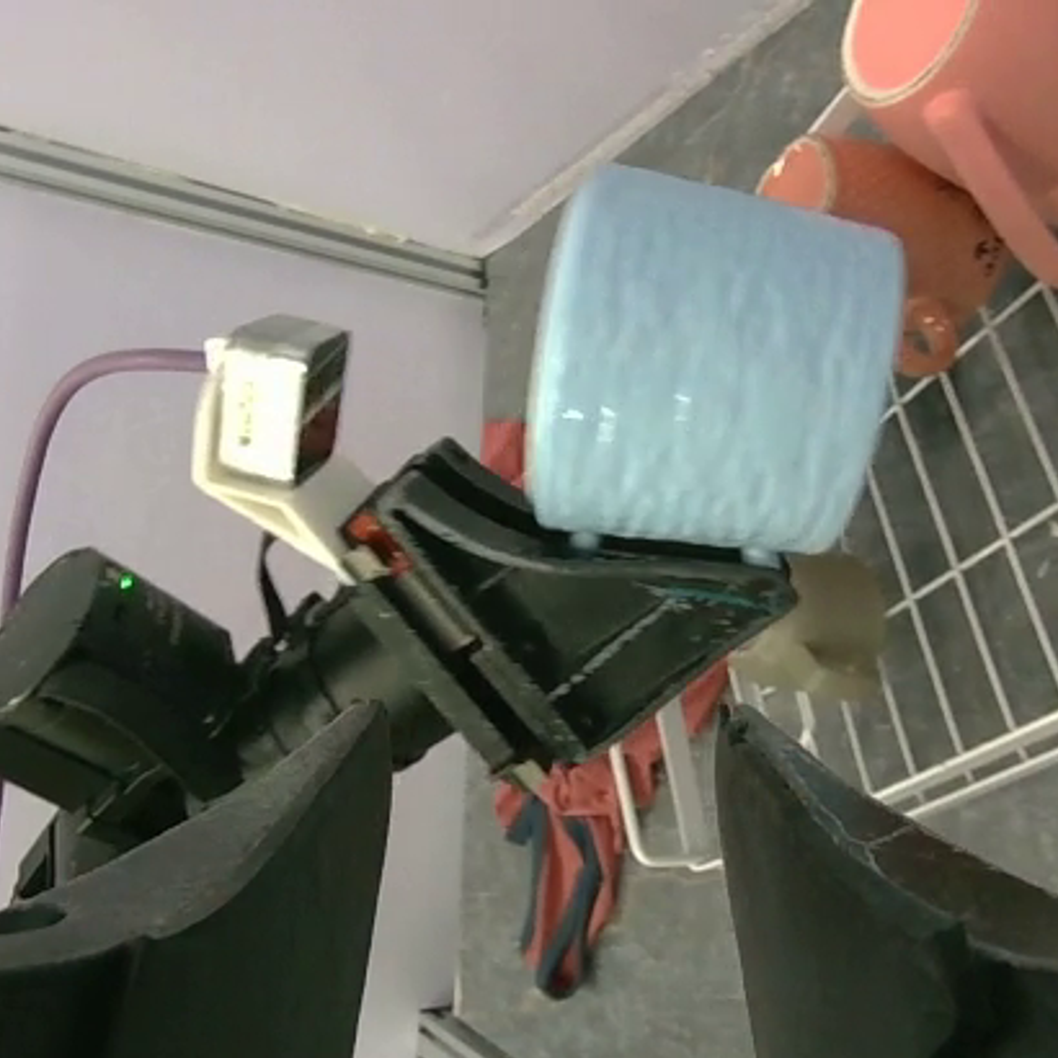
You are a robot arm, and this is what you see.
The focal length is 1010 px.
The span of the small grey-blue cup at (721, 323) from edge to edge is 8.5 cm.
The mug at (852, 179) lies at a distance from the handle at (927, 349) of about 7.5 cm.
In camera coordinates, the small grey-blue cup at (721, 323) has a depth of 23.5 cm.
